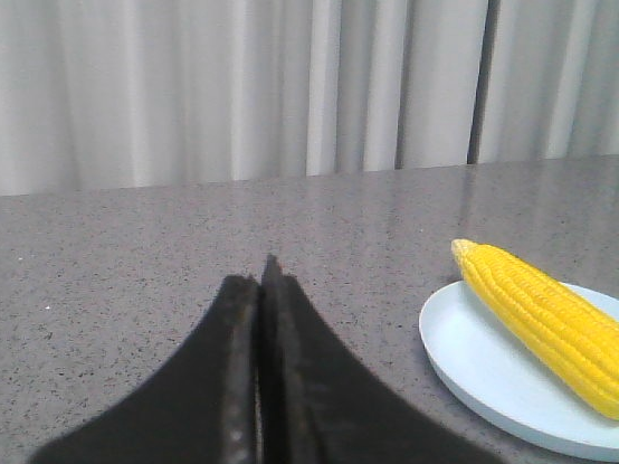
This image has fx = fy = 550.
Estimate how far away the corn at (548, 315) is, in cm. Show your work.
Physical span ≈ 4.8 cm
Edge pixels: (523, 342), (571, 292)
Apparent span = sqrt((571 - 523)^2 + (342 - 292)^2) = 69 px
Depth = focal length * physical span / apparent span = 550 * 4.8 / 69 = 38.3 cm
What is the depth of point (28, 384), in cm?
37.4
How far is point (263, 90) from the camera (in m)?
0.727
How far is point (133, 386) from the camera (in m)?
0.370
